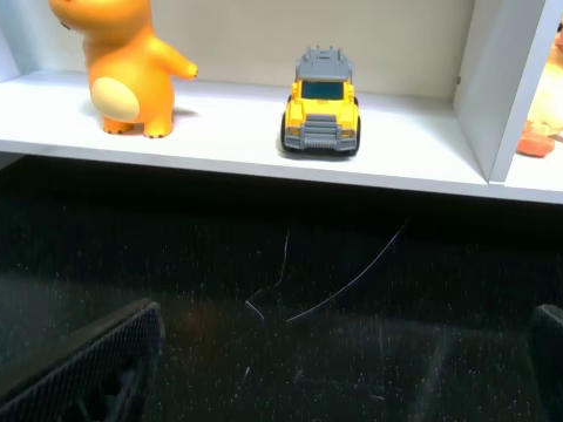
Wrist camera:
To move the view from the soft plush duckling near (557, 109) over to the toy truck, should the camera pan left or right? left
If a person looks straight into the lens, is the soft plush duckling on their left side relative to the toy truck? yes
